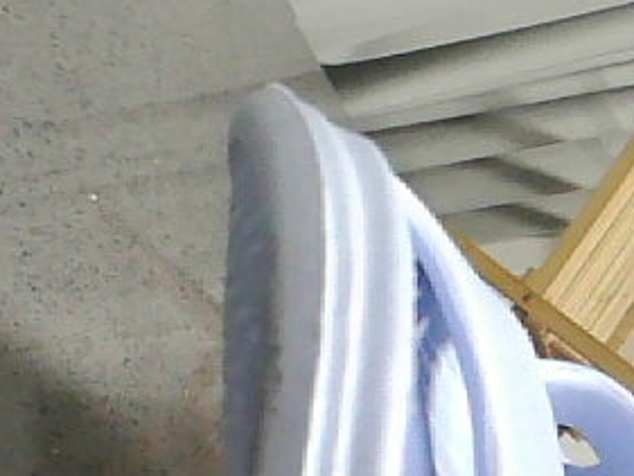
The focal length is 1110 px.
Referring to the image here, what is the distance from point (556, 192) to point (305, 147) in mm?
1136

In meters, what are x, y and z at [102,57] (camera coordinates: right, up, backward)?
(-0.092, 0.077, -0.477)

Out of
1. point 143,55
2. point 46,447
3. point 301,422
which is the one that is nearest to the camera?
point 301,422

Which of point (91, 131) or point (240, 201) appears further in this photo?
point (91, 131)

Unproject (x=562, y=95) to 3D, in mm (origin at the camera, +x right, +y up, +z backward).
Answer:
(229, 132, -1043)

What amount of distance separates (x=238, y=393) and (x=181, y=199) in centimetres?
43.5

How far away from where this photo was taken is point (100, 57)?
0.47 meters

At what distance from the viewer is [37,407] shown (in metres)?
0.37

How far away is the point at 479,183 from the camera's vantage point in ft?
3.92

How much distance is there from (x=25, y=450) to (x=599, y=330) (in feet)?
3.13

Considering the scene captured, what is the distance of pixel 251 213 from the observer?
4.59 inches

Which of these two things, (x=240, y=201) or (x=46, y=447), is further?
(x=46, y=447)

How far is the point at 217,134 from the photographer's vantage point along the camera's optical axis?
2.019 feet

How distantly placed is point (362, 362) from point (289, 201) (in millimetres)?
18

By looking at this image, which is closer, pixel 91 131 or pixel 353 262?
pixel 353 262

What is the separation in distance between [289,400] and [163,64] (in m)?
0.46

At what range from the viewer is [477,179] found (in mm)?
1185

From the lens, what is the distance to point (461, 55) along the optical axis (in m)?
0.98

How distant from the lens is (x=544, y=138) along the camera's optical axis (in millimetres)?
1113

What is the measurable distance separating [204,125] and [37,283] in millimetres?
223

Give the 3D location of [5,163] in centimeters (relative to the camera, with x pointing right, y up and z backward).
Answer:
(-10.6, 2.5, -37.9)

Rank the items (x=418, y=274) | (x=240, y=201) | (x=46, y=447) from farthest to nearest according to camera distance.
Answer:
(x=46, y=447) → (x=418, y=274) → (x=240, y=201)

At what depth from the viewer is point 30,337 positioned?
0.37 meters
